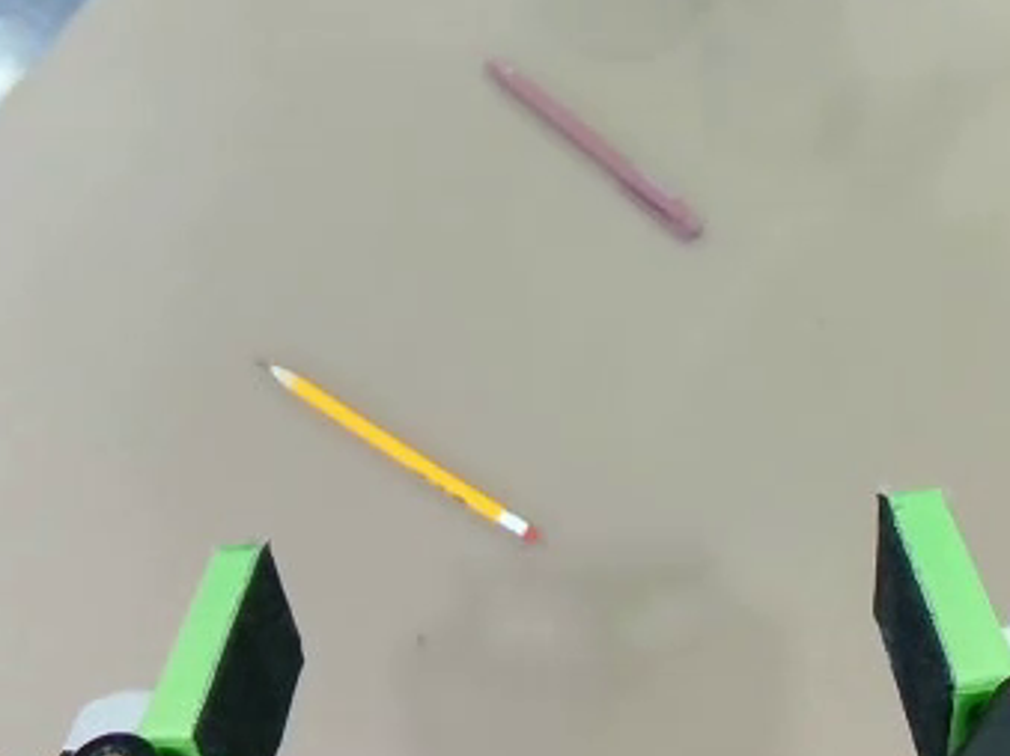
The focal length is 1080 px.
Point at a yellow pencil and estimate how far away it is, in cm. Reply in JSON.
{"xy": [299, 385], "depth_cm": 50.8}
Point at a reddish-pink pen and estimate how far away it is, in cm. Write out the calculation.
Pixel: (549, 111)
Opposite edges: (493, 60), (698, 233)
Apparent span = √((698 − 493)² + (233 − 60)²) = 268 px
True span ≈ 14.0 cm
Distance from the camera = focal length × true span / apparent span = 1080 × 14.0 / 268 = 56.4 cm
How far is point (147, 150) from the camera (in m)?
0.559
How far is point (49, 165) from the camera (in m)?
0.562
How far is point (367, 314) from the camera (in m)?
0.521
